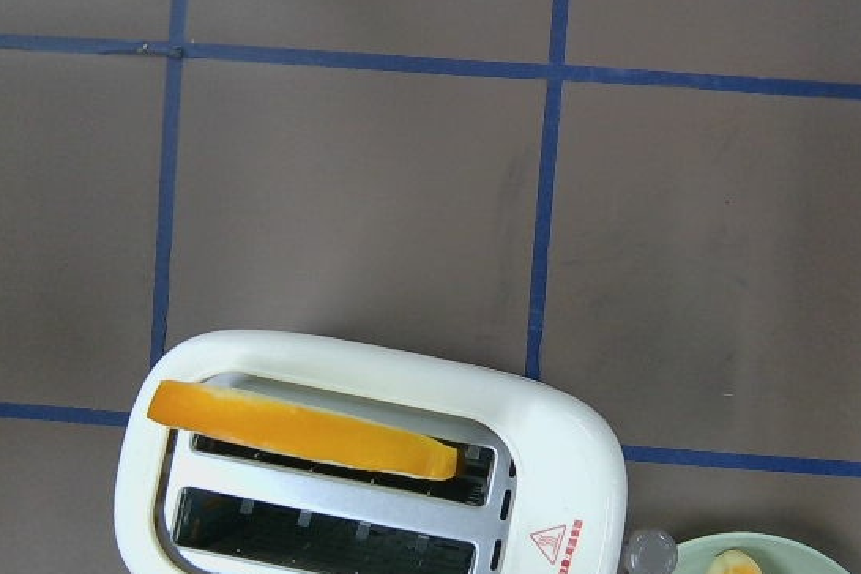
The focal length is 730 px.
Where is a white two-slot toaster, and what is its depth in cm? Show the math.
Pixel: (481, 568)
Opposite edges: (122, 449), (618, 548)
Apparent span = sqrt((618 - 122)^2 + (548 - 449)^2) = 506 px
Physical span: about 21.7 cm
Depth = focal length * physical span / apparent span = 730 * 21.7 / 506 = 31.3 cm
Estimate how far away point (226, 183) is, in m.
0.47
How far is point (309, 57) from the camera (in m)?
0.46
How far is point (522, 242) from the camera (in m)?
0.47
